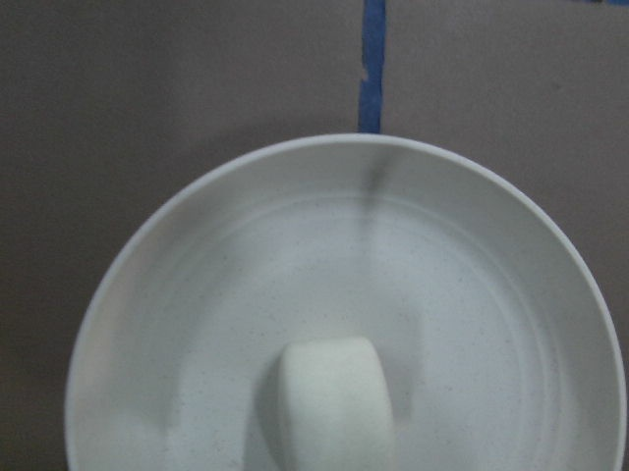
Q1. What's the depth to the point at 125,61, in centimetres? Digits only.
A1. 19.3

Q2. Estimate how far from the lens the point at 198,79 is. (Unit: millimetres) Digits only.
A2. 196

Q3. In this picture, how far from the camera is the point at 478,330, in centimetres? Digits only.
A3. 20.2

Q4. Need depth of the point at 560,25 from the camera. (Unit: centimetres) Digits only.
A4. 20.5

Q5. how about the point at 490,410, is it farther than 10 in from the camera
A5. no

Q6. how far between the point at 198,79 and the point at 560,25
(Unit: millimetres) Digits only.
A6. 163

